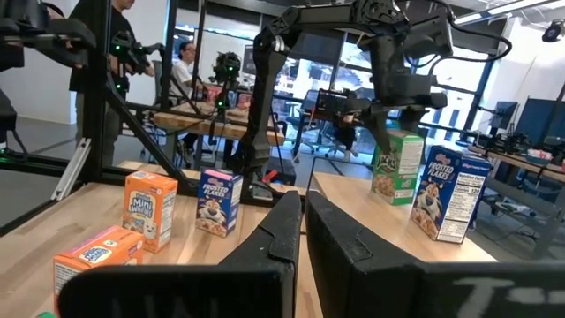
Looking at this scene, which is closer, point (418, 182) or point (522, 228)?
point (418, 182)

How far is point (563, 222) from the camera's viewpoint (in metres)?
2.735

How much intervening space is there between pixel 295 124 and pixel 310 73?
852 mm

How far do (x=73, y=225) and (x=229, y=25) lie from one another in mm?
4406

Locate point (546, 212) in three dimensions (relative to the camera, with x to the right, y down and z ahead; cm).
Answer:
(265.3, 55.2, 283.6)

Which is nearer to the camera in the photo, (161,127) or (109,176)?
(109,176)

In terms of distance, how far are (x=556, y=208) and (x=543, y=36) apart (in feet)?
8.474

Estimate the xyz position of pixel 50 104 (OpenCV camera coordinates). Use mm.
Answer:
(-3082, -704, 3795)

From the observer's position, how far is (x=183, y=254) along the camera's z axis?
49.7 centimetres

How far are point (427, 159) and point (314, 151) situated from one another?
14.302 ft

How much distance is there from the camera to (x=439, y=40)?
0.452 m

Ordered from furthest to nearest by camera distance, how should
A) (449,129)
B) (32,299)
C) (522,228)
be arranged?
(449,129)
(522,228)
(32,299)

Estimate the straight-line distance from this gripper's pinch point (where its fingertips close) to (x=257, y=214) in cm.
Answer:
60.6

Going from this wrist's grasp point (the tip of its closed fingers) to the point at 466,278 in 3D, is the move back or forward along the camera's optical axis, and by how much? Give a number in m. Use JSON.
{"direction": "back", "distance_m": 0.074}

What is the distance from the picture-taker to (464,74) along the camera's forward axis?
464.5 centimetres

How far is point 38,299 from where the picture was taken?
35.6cm

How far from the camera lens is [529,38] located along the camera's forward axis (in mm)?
4059

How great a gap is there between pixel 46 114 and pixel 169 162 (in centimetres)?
428.3

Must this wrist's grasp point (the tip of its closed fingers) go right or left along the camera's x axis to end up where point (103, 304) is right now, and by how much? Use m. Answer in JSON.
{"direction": "left", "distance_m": 0.032}

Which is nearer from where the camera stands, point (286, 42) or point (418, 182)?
point (418, 182)

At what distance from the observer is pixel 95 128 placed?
66.9 centimetres

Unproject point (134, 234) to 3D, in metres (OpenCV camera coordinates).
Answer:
(-0.163, 0.086, 0.318)

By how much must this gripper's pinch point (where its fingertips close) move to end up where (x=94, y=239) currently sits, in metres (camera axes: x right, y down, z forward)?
(-0.204, 0.067, 0.185)

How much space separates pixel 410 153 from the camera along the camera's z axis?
1.612ft

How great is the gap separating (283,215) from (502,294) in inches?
2.11

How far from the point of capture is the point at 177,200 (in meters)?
0.697

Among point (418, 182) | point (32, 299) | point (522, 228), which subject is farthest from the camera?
point (522, 228)
